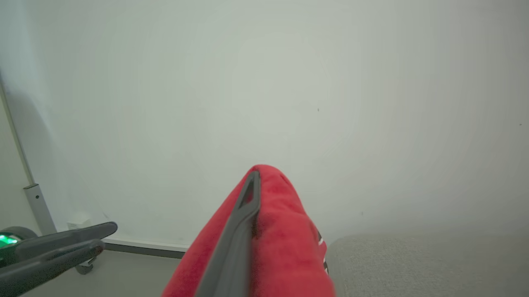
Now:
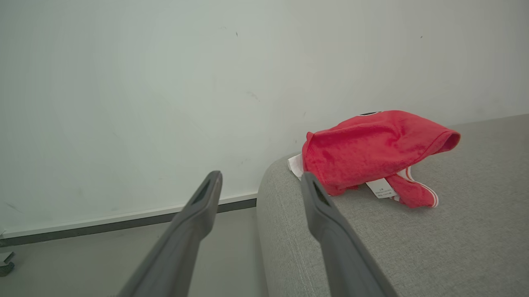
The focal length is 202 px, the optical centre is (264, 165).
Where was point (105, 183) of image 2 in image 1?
[181, 216]
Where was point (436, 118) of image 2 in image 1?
out of view
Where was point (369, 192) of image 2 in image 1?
out of view
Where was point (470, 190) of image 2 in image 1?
out of view
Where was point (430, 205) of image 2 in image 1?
out of view
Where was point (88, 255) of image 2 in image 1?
[149, 276]
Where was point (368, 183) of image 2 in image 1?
out of view
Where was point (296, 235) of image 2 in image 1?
out of view
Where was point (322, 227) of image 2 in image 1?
on the gripper
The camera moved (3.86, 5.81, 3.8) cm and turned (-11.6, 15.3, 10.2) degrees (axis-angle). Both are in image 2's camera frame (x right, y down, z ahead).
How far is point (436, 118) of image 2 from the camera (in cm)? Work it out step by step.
In image 1: out of view, so can't triangulate
Depth ≈ 71.6 cm
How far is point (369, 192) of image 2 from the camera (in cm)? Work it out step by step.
In image 1: out of view, so can't triangulate
Depth ≈ 28.1 cm
